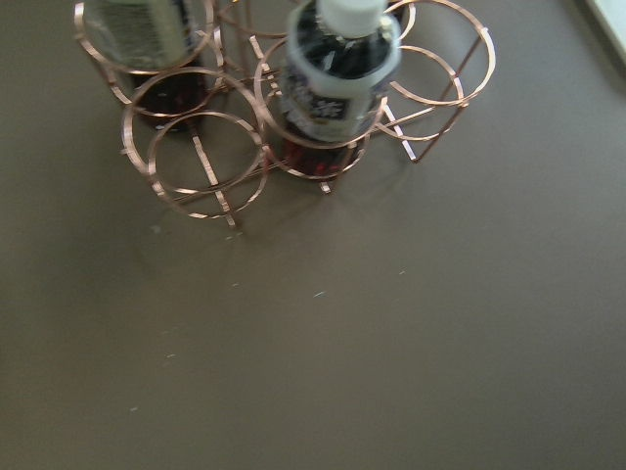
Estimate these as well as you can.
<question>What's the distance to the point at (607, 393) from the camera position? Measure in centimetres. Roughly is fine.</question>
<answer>38 centimeters</answer>
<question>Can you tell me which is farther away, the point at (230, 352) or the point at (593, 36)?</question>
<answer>the point at (593, 36)</answer>
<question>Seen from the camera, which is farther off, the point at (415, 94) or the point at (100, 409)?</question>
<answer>the point at (415, 94)</answer>
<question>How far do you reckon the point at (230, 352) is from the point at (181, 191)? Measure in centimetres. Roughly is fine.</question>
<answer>14 centimeters</answer>
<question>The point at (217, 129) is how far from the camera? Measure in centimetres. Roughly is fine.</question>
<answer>40 centimeters</answer>
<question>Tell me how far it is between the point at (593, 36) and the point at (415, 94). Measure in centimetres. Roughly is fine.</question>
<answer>21 centimeters</answer>
